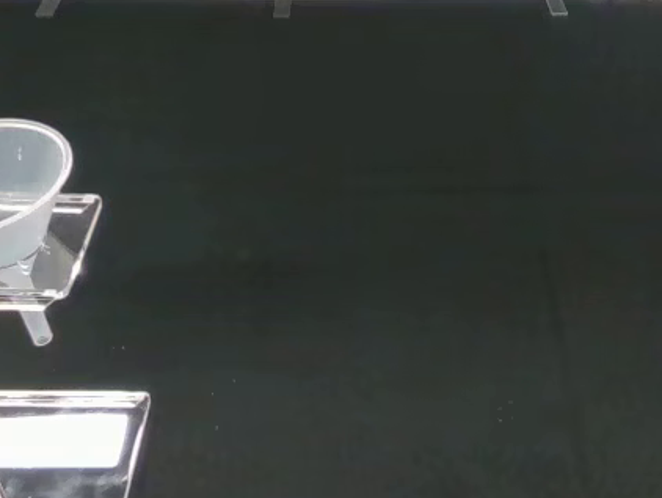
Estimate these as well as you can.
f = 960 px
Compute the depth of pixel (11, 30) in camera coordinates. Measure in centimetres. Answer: About 99.5 centimetres.
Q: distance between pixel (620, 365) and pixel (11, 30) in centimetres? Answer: About 69.3 centimetres.
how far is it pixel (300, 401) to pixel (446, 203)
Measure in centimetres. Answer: About 23.4 centimetres.
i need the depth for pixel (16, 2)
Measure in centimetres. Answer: About 104.2 centimetres.
